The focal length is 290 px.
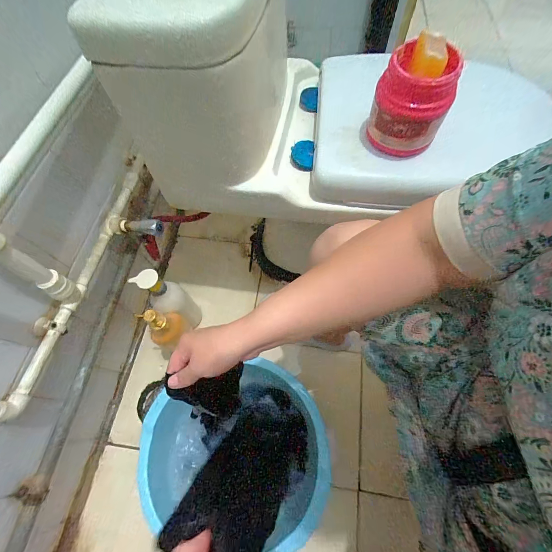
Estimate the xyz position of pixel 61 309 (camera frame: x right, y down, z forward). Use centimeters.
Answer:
(-37.7, 5.9, 50.6)

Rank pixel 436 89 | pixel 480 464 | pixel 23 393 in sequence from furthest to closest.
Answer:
pixel 23 393 > pixel 436 89 > pixel 480 464

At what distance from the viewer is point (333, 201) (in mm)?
469

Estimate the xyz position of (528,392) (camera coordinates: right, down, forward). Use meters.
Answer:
(0.207, 0.096, 0.236)

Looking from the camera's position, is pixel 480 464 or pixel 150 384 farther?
pixel 150 384

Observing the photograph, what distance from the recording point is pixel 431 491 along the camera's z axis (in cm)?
35.3

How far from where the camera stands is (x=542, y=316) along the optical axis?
226mm

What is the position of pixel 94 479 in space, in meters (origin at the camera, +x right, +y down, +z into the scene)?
(-0.413, 0.462, 0.654)

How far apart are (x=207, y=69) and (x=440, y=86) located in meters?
0.426

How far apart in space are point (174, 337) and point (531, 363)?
1.958ft

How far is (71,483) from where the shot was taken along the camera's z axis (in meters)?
0.621

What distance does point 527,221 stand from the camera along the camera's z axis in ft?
0.712

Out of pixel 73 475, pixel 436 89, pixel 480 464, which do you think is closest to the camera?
pixel 480 464

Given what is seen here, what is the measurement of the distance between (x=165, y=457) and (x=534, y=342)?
67.4 cm

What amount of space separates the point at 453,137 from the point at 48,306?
2.764 ft

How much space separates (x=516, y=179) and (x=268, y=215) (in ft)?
1.171

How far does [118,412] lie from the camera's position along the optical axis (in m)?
0.715

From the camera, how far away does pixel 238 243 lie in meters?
0.891

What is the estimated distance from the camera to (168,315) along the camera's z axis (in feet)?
2.102

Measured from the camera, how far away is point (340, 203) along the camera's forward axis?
467 mm

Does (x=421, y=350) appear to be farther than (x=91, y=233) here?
No

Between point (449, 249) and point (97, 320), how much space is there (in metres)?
0.648

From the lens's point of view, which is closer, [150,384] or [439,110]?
[439,110]
